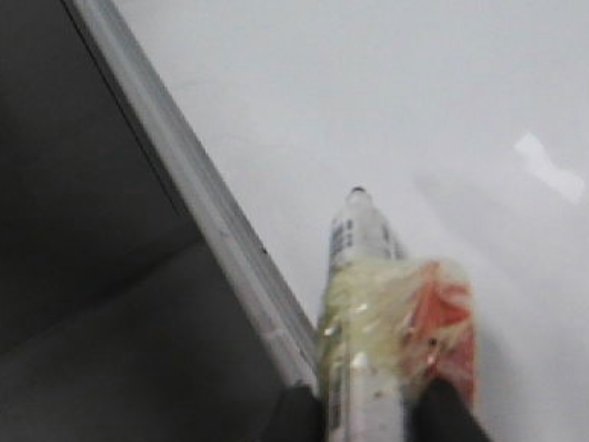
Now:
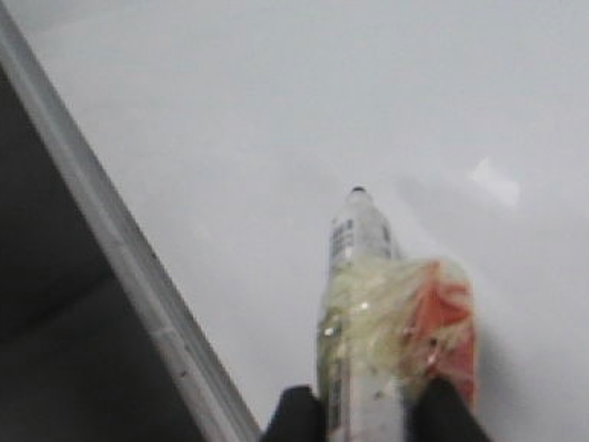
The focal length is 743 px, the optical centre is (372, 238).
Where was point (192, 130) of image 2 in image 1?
[309, 111]
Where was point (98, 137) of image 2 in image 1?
[199, 118]
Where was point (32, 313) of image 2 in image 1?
[98, 290]
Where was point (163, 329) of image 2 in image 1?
[273, 330]
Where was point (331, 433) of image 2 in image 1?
on the gripper
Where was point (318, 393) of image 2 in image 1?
on the gripper
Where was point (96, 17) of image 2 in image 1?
out of view
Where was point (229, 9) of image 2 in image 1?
out of view
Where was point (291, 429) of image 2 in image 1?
on the gripper
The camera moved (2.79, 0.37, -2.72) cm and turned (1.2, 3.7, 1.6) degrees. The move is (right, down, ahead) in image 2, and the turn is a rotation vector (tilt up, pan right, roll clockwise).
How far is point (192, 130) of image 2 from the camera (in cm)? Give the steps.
In image 1: (309, 111)
Lens distortion: small
With the camera's turn undone = (309, 111) rotated by (-1.2, -3.7, -1.6) degrees = (257, 129)
Disparity in x = 257 - 192 = 65 px
Pixels from centre = 257 - 372 = -115 px
Depth = (focal length * move right - pixels from centre * move ahead) / disparity = (743 * 2.79 - (-115) * (-2.72)) / 65 = (2072.97 - 312.8) / 65 = 1760.17 / 65 = 27.1 cm
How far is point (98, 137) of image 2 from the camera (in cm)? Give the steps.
In image 1: (199, 118)
Lens distortion: small
With the camera's turn undone = (199, 118) rotated by (-1.2, -3.7, -1.6) degrees = (145, 138)
Disparity in x = 145 - 98 = 47 px
Pixels from centre = 145 - 372 = -227 px
Depth = (focal length * move right - pixels from centre * move ahead) / disparity = (743 * 2.79 - (-227) * (-2.72)) / 47 = (2072.97 - 617.44) / 47 = 1455.53 / 47 = 31.0 cm
